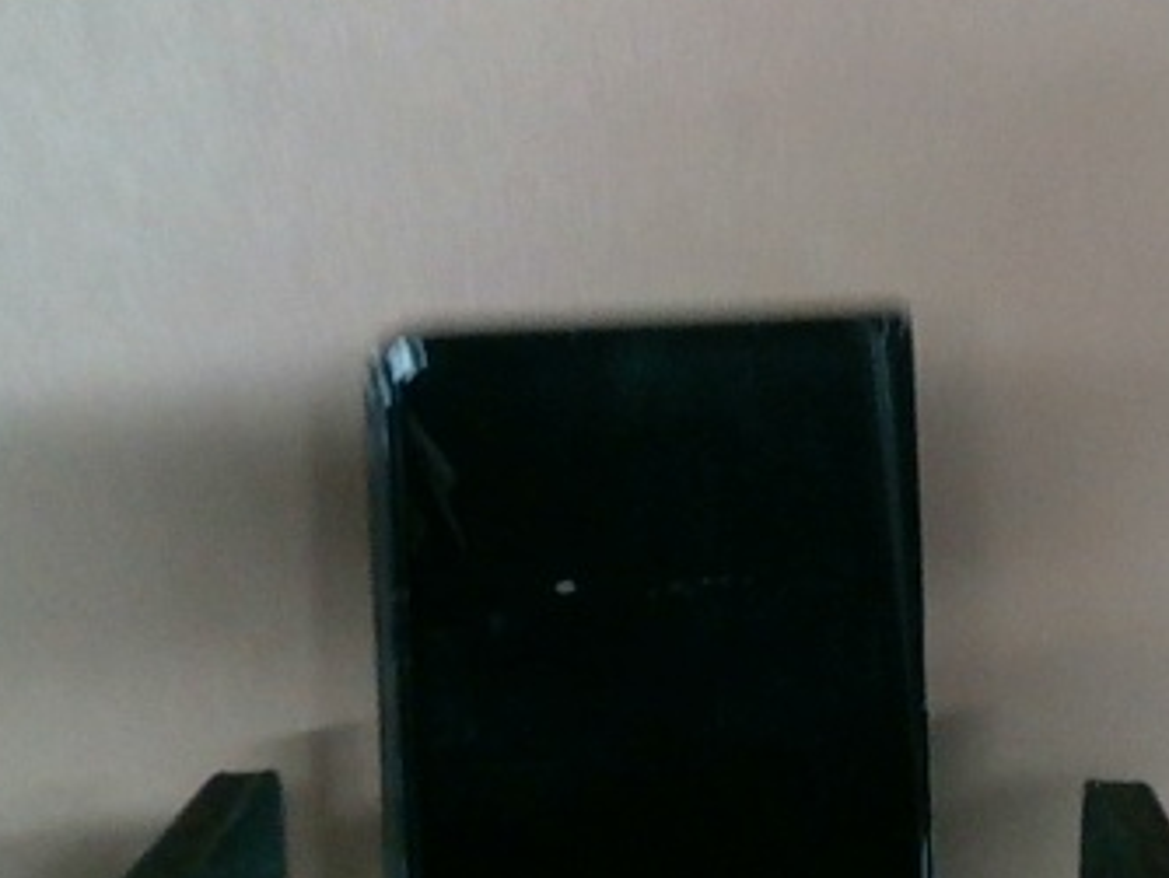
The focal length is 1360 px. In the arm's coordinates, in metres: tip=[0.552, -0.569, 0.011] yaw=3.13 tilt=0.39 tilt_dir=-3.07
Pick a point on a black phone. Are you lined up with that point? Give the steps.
Black phone: at (659, 708)
Where the gripper would land: (685, 811)
Error right in the image ≈ -0.005 m
Error up in the image ≈ 0.015 m
Image right, in the arm's axes = (cos(yaw), sin(yaw)) = (cos(3.13), sin(3.13)) = (-1.000, 0.012)
Image up, in the arm's axes = (-sin(yaw), cos(yaw)) = (-0.012, -1.000)
Move = error right × image right + error up × image up = -0.005 × (-1.000, 0.012) + 0.015 × (-0.012, -1.000) = (0.005, -0.015) m
Goal = tip + move = (0.552, -0.569) + (0.005, -0.015) = (0.557, -0.584) m
Distance to move = √(0.005² + (-0.015)²) = 0.016 m
Lined up (within 0.02 m)? 0.016 < 0.02, so yes
